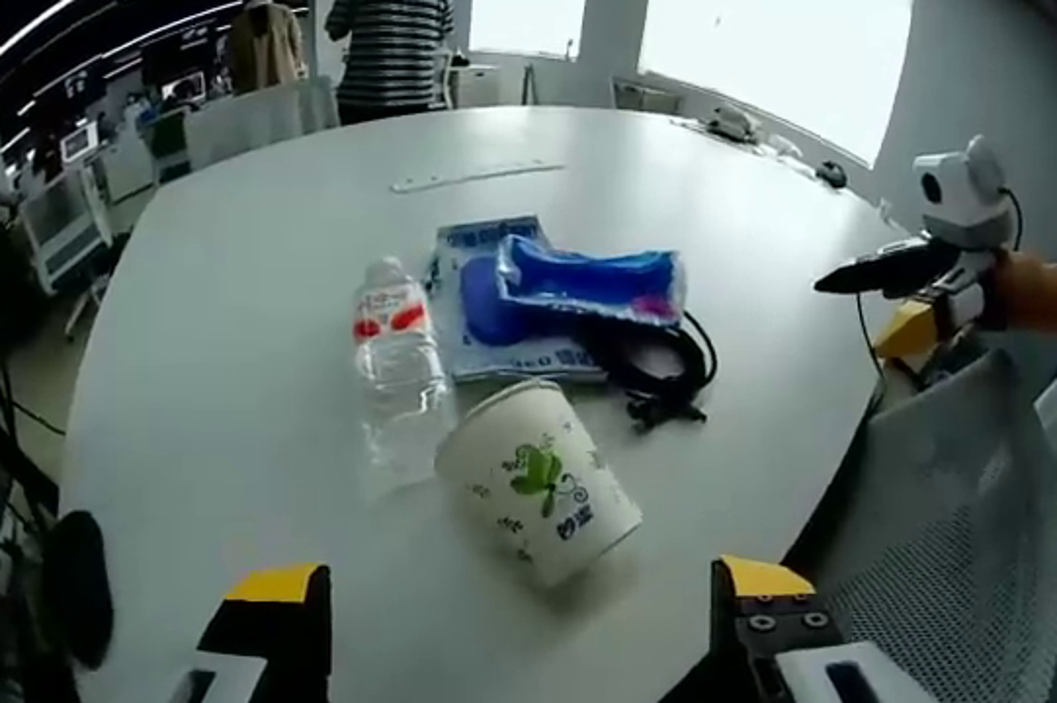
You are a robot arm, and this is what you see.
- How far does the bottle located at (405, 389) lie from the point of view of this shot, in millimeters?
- approximately 212 millimeters
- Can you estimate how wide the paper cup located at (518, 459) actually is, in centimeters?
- approximately 8.0 centimeters
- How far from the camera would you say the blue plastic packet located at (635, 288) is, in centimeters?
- approximately 28.9 centimeters
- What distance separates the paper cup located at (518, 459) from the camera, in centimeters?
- approximately 16.9 centimeters
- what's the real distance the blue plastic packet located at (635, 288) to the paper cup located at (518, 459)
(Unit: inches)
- approximately 7.0 inches
